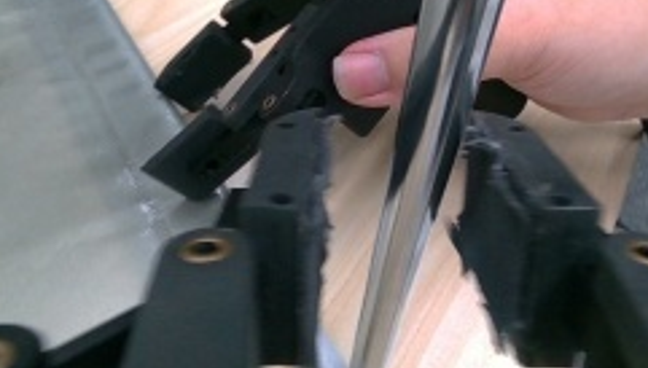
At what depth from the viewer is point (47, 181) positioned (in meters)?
0.240

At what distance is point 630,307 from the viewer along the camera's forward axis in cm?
6.2

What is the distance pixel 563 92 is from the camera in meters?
0.197

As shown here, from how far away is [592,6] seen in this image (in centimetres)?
17.6

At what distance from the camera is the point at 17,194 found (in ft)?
0.771

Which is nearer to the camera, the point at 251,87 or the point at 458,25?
the point at 458,25

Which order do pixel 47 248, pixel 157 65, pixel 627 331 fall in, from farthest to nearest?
pixel 157 65 → pixel 47 248 → pixel 627 331

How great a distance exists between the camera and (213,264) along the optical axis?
70 mm

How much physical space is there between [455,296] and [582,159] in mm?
100

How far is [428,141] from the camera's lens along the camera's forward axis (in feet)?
0.277

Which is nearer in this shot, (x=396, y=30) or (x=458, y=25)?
(x=458, y=25)

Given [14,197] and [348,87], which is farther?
[14,197]

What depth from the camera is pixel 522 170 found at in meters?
0.085

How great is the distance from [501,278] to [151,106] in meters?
0.219

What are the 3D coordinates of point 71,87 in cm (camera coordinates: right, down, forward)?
(-11.9, -4.6, 27.6)

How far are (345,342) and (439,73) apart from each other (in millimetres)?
145

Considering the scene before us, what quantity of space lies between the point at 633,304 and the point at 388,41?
0.411 ft

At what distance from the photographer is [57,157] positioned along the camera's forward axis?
0.248 metres

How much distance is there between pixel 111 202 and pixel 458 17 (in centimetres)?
19.6

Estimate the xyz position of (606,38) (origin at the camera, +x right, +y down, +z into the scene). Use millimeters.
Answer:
(91, -47, 180)

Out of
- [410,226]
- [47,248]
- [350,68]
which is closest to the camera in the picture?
[410,226]

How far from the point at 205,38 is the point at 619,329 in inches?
8.33

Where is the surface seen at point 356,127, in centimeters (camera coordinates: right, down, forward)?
(1.2, -2.0, 20.8)
